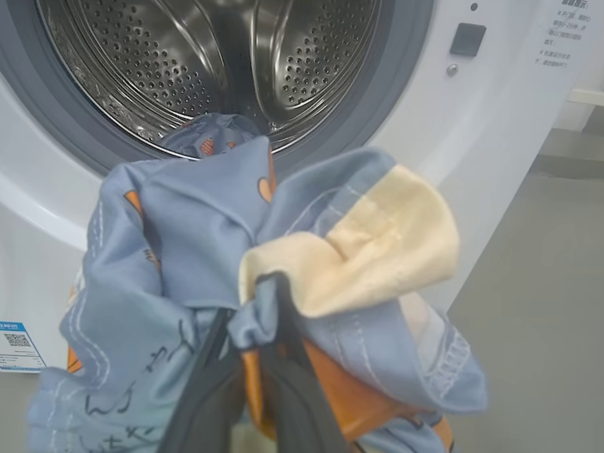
Operator: If I'm looking through this camera, how far away is pixel (67,110)?
Robot: 28.9 centimeters
Operator: Where along the depth axis is pixel (518,156), counting from the camera?
Robot: 34.4 centimeters
Operator: Distance between pixel (66,66) and pixel (23,307) please
Robot: 25.7 centimeters
